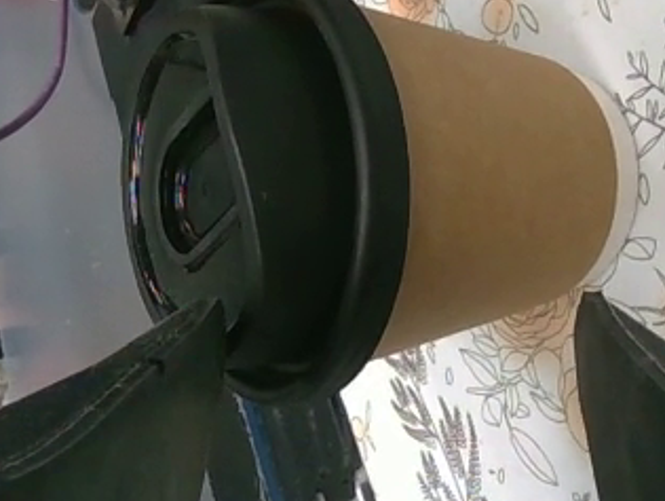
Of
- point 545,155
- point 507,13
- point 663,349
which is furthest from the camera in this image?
point 507,13

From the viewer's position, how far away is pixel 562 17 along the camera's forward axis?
214 mm

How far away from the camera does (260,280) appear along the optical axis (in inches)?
5.62

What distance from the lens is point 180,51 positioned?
167 mm

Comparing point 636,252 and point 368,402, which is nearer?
point 636,252

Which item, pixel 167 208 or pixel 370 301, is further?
pixel 167 208

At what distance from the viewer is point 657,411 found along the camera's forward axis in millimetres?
98

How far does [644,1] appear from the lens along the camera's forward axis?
0.193m

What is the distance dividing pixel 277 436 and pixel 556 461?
16.2cm

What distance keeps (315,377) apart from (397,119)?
49mm

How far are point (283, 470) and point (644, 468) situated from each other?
272 millimetres

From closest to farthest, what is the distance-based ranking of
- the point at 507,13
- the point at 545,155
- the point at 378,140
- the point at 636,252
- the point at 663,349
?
the point at 663,349 < the point at 378,140 < the point at 545,155 < the point at 636,252 < the point at 507,13

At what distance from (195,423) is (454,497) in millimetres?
153

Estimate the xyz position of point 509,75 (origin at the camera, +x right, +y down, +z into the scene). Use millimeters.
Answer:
(39, -39, 180)

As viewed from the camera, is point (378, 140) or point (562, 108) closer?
point (378, 140)

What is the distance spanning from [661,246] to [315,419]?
0.181m

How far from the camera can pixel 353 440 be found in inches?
12.49

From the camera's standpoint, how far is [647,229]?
0.197 m

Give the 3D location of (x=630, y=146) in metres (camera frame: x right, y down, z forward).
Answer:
(0.074, -0.026, 0.200)

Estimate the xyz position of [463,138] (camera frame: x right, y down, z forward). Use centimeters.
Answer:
(2.5, -2.2, 15.8)

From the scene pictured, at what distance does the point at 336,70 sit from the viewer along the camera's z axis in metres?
0.150

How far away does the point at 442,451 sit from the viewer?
268mm
